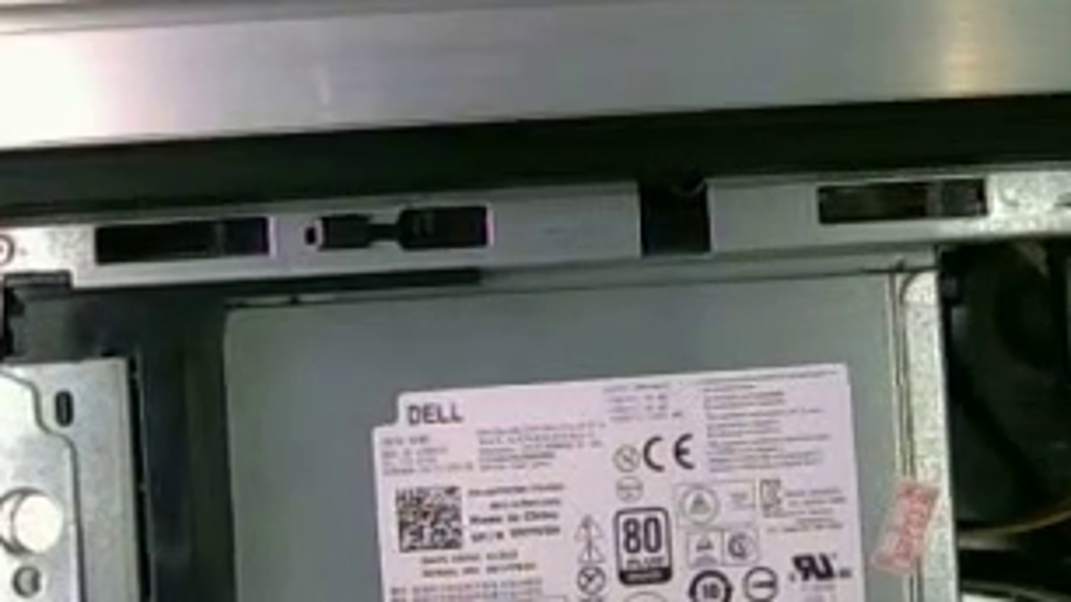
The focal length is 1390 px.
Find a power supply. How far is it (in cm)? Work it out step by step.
Position in the image: (568, 540)
Opposite edges: (236, 541), (938, 499)
Size in pixels = √((938 - 236)² + (541 - 499)²) = 703 px
True size ≈ 11.4 cm
Distance from the camera = focal length × true size / size in pixels = 1390 × 11.4 / 703 = 22.5 cm
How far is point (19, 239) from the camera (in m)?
0.21
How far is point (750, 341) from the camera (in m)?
0.23
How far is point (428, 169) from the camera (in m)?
0.21
